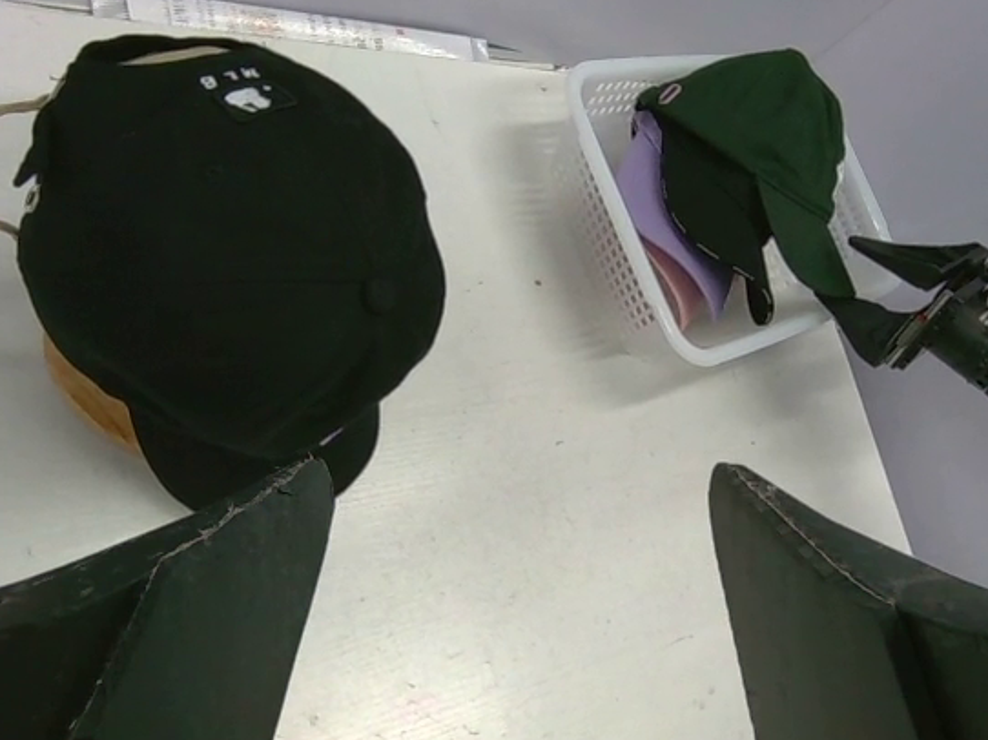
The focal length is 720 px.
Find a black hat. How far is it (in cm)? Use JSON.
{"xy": [232, 259], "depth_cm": 27.4}
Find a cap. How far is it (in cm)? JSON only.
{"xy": [753, 135], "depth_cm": 58.8}
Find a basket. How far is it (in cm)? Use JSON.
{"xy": [604, 90], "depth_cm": 60.7}
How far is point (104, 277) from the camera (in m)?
0.26
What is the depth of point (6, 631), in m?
0.06
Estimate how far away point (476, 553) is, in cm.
53.3
